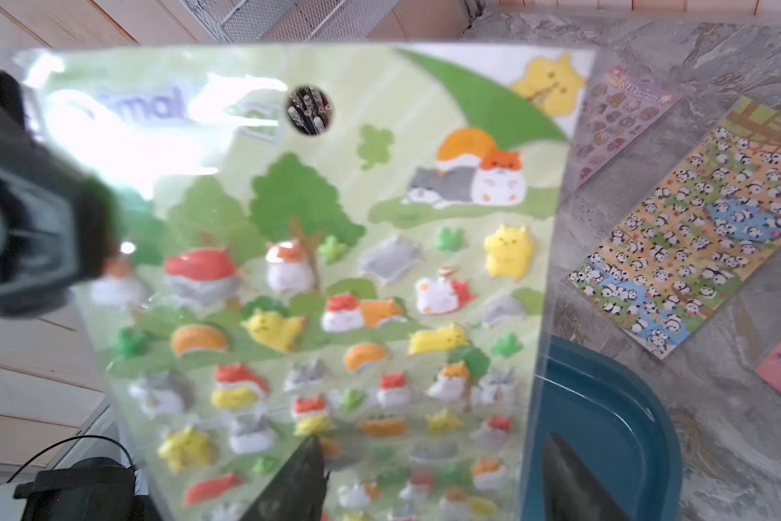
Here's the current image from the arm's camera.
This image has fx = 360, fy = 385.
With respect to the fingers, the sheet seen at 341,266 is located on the left.
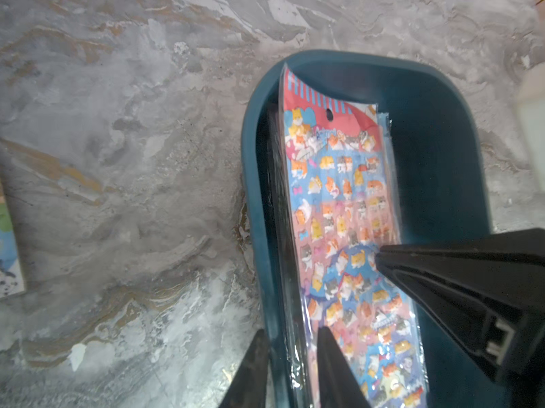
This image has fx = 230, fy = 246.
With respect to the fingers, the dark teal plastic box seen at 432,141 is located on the right.
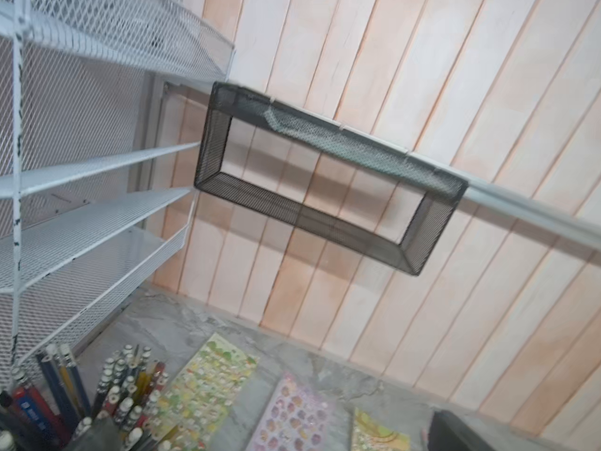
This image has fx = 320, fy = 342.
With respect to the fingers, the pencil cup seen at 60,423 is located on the left.
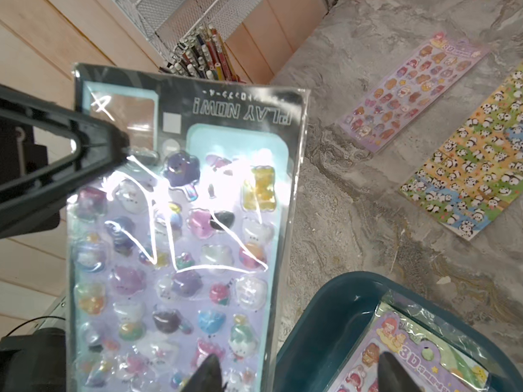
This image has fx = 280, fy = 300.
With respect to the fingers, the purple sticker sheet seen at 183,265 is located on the left.
